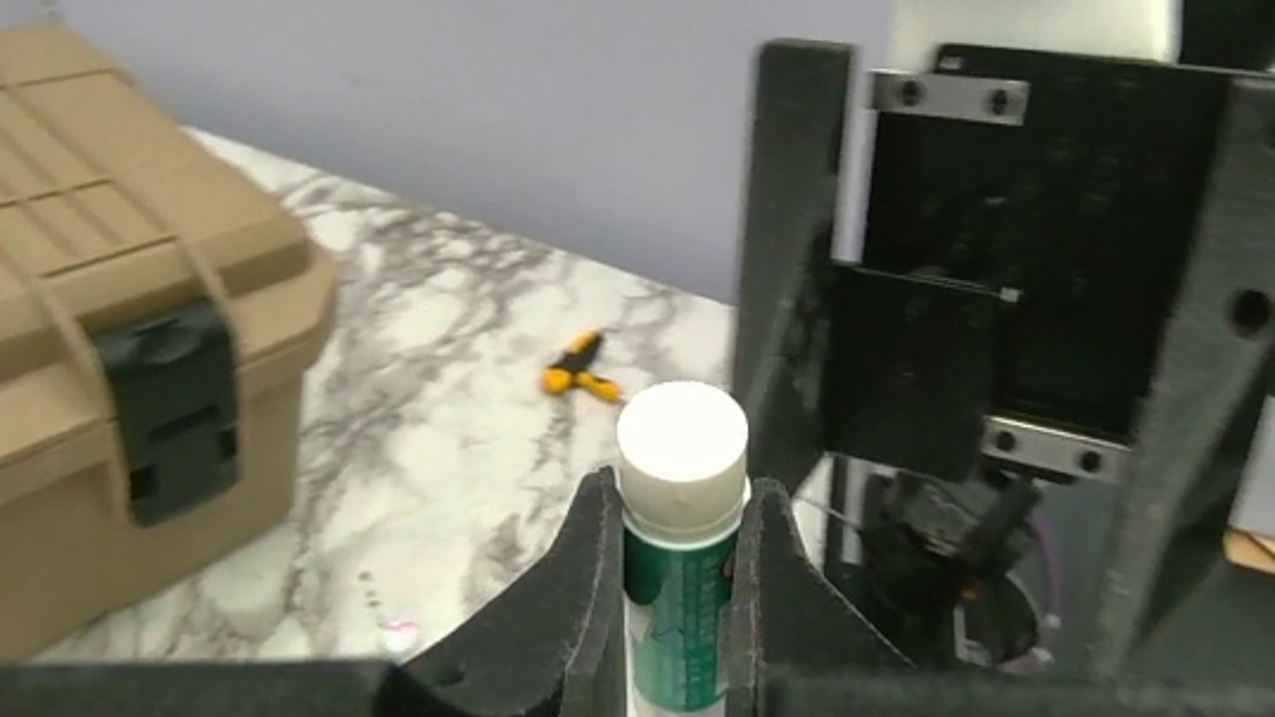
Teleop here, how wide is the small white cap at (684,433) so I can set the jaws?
About 1.6 cm
